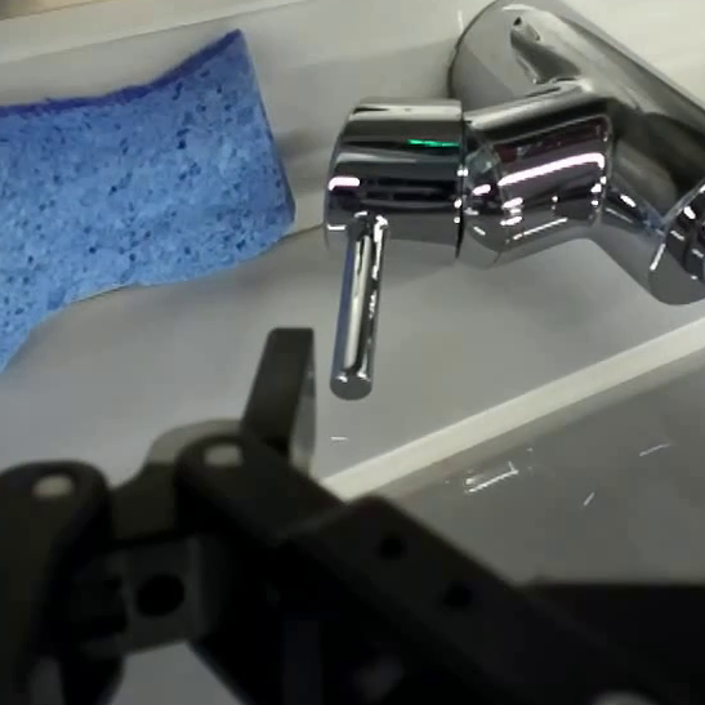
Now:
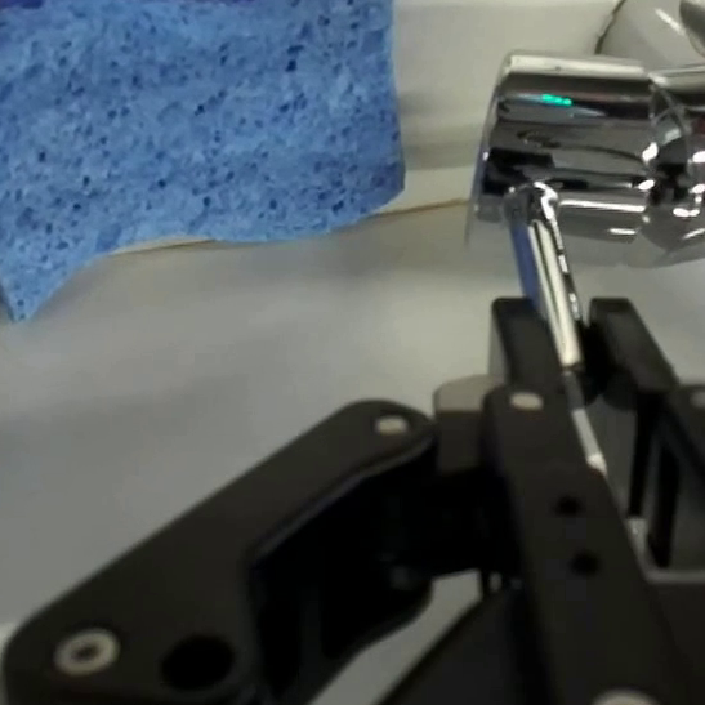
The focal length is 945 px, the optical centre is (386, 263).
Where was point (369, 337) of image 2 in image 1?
hidden
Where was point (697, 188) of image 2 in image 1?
[512, 202]
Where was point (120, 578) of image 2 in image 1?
on the gripper
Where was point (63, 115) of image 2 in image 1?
[3, 215]
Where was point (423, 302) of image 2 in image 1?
[324, 310]
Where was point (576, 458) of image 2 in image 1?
on the gripper
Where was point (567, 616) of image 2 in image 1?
on the gripper
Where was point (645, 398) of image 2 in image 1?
on the gripper
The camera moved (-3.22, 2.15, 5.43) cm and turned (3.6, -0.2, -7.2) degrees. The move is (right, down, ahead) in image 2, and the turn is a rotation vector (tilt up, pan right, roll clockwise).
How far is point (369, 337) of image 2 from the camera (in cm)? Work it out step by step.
Match in image 1: hidden, so can't triangulate
Estimated depth ≈ 24.1 cm
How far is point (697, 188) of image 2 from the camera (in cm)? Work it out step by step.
Match in image 1: (512, 202)
Lens distortion: small
Corrected for the turn = (512, 202) rotated by (-3.6, 0.2, 7.2) degrees = (518, 278)
Disparity in x = 518 - 697 = -179 px
Pixels from centre = 518 - 386 = 132 px
Depth = (focal length * move right - pixels from centre * move ahead) / disparity = (945 * (-3.22) - 132 * 5.43) / (-179) = (-3042.9 - 716.76) / (-179) = -3759.66 / (-179) = 21.0 cm
